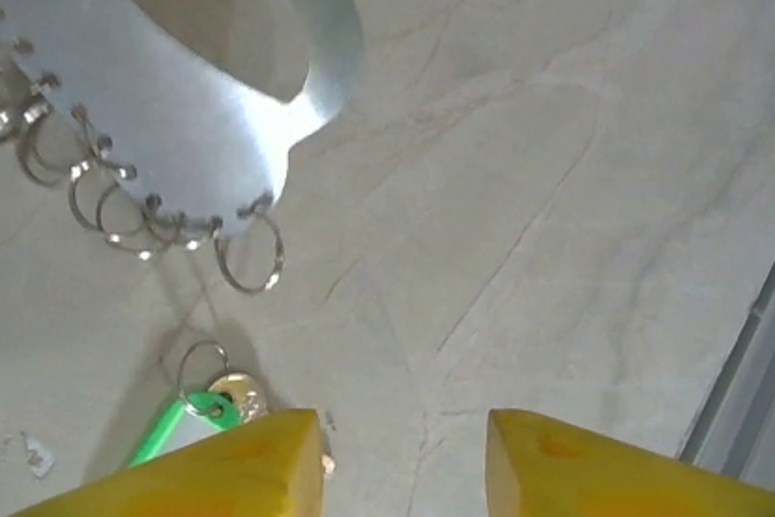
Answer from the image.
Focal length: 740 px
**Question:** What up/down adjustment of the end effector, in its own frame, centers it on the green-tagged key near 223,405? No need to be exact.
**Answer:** down by 3 inches

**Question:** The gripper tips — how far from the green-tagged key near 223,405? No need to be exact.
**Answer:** roughly 5 inches

